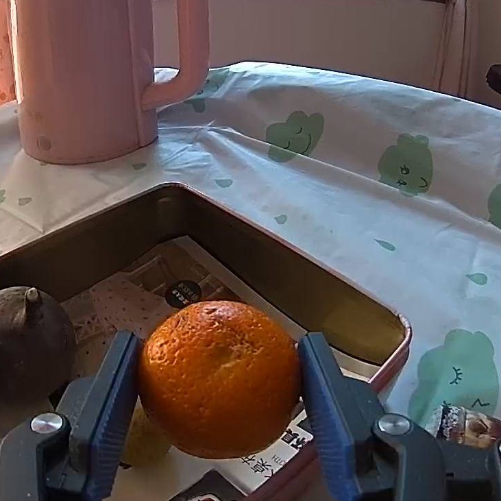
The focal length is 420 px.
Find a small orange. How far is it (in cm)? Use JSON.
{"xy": [220, 382], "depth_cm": 9.7}
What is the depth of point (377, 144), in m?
0.31
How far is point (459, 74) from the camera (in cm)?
180.0
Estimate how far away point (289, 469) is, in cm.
9.8
